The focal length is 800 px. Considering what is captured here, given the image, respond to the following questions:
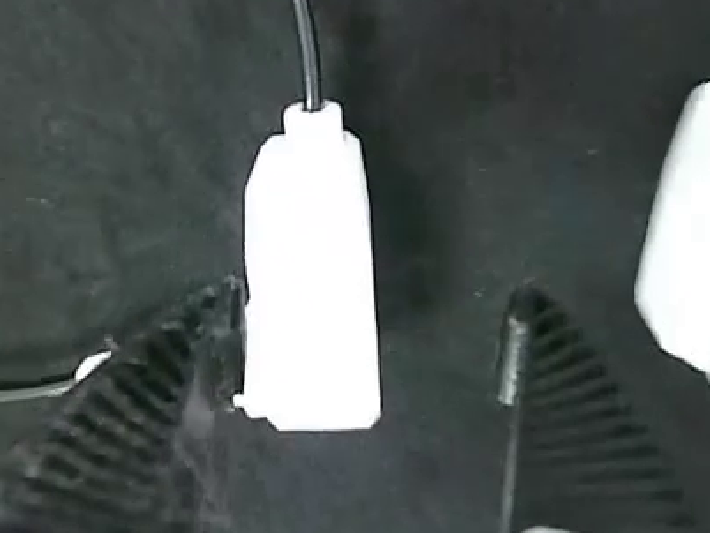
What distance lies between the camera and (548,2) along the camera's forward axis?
13.4 cm

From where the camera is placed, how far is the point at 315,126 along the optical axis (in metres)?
0.13

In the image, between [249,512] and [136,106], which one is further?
[249,512]

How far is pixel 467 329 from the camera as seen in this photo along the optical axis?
0.542ft

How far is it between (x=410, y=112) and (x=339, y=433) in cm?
7.4

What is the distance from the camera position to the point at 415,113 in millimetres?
143

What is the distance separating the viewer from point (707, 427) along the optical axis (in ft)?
0.58

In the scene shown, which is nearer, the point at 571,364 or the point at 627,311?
the point at 571,364

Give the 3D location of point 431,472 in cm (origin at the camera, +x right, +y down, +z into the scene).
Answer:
(1.7, 4.5, 18.2)

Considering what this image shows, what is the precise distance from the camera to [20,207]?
152mm

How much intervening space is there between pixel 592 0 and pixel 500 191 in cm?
3.7

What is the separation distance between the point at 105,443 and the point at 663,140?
108 mm

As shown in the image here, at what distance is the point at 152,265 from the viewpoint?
0.518 feet

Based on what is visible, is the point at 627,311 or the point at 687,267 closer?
the point at 687,267

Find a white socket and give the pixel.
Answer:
[309, 267]

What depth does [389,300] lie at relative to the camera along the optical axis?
0.532ft

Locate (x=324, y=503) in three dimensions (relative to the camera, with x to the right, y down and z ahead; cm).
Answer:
(-0.7, 5.3, 18.7)
